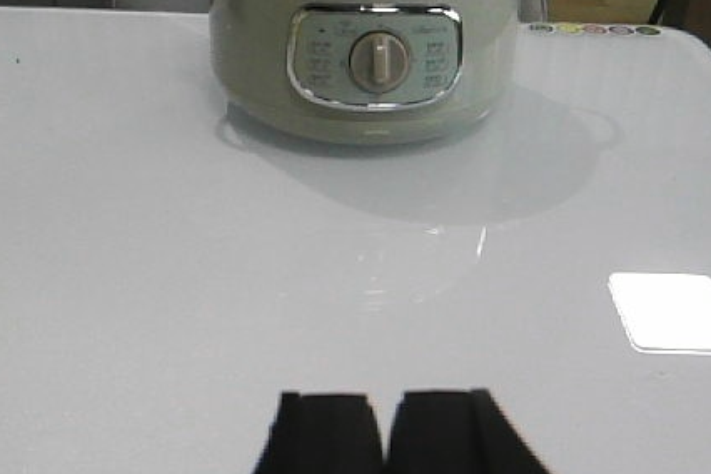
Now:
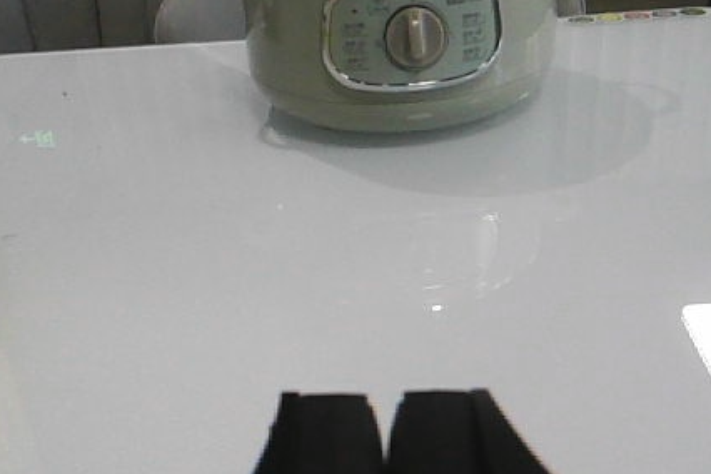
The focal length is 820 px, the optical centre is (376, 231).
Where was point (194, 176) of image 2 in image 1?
[149, 173]
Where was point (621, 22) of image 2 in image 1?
[579, 35]
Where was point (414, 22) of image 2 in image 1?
[380, 47]
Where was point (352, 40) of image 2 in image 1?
[317, 58]
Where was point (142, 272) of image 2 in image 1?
[94, 281]
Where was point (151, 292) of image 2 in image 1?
[102, 305]
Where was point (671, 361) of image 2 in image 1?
[589, 421]
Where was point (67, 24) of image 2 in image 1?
out of view
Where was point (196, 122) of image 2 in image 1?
[153, 109]
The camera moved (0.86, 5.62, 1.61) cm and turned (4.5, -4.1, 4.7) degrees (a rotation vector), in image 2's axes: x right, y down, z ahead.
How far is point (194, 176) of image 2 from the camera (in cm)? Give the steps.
In image 1: (149, 173)
Lens distortion: small
With the camera's turn undone = (149, 173) rotated by (-4.5, 4.1, -4.7) degrees = (210, 254)
Disparity in y = 254 - 176 = 78 px
Pixels from centre = 254 - 231 = 23 px
Depth = (focal length · move down - pixels from centre · move ahead) / disparity = (820 · 5.62 - 23 · 1.61) / 78 = (4608.4 - 37.03) / 78 = 4571.37 / 78 = 58.6 cm
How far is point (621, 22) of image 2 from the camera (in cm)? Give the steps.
In image 1: (579, 35)
Lens distortion: small
With the camera's turn undone = (579, 35) rotated by (-4.5, 4.1, -4.7) degrees = (624, 80)
Disparity in y = 80 - 22 = 58 px
Pixels from centre = 80 - 231 = -151 px
Depth = (focal length · move down - pixels from centre · move ahead) / disparity = (820 · 5.62 - (-151) · 1.61) / 58 = (4608.4 - (-243.11)) / 58 = 4851.51 / 58 = 83.6 cm
